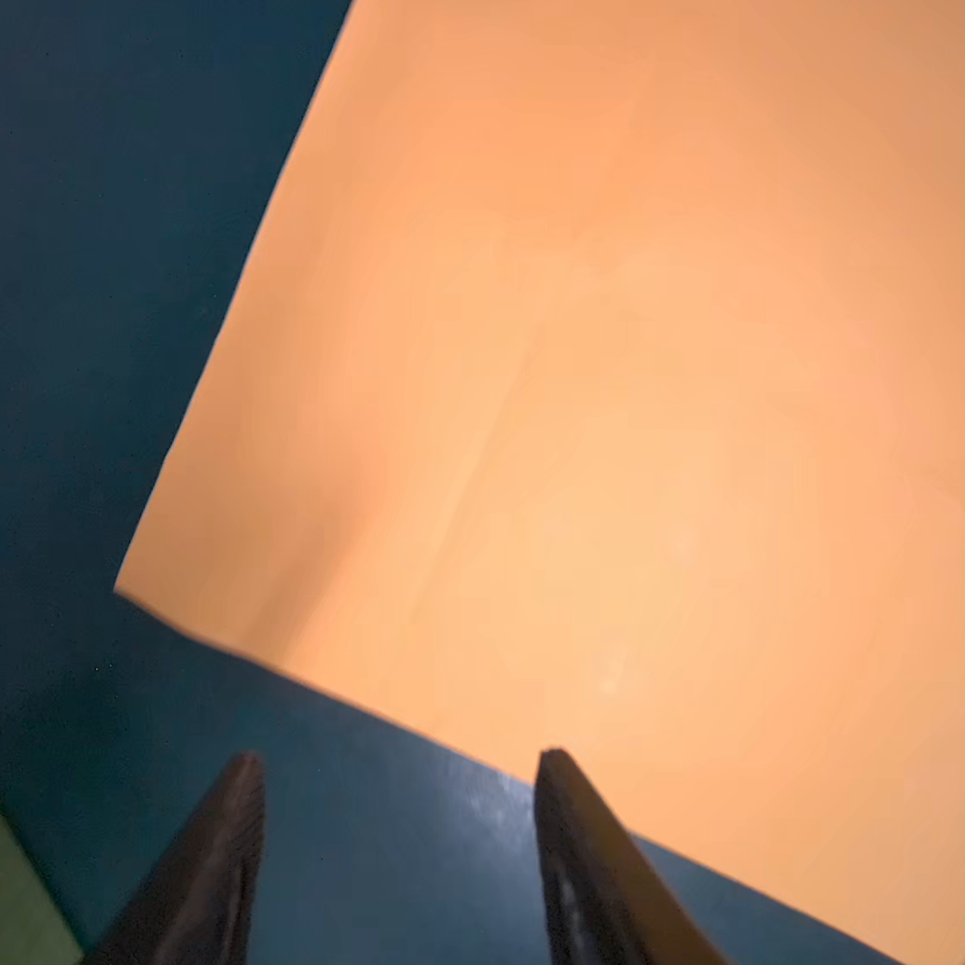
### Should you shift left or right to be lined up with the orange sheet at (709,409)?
right

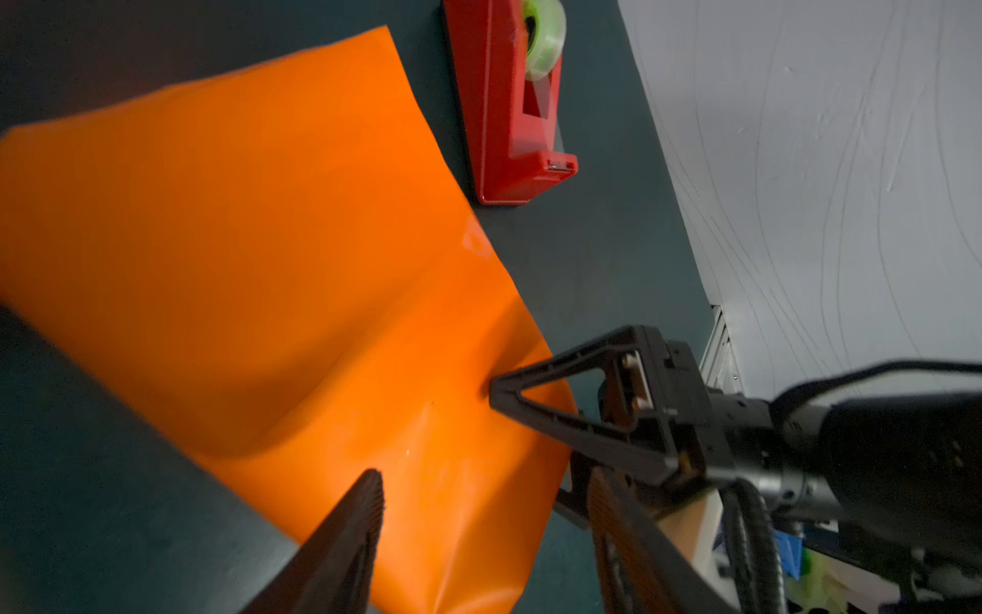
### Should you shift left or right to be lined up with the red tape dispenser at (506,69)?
right

